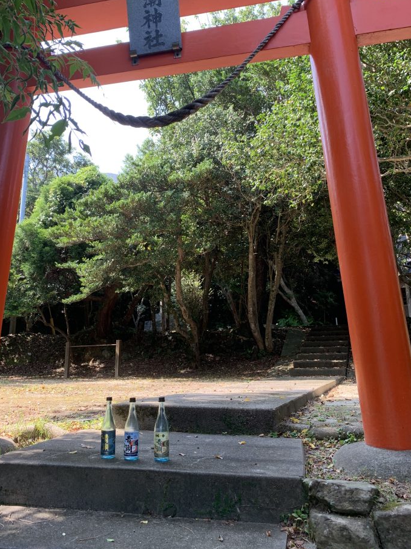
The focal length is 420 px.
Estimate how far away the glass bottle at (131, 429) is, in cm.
253.7
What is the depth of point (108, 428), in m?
2.621
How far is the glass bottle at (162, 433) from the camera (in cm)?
250.0
